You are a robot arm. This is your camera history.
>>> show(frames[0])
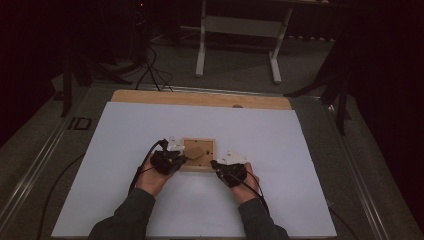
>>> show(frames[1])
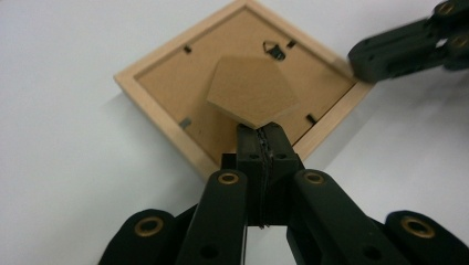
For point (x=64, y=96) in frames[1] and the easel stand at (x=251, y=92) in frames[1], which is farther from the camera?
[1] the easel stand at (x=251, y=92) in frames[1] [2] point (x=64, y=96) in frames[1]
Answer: 2
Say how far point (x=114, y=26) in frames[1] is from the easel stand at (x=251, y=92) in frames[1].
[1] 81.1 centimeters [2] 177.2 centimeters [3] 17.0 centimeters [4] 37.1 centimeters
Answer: 3
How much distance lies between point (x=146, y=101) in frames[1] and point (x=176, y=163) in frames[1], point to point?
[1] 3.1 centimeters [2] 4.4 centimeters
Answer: 2
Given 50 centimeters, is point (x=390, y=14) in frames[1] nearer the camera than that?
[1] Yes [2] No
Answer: 1
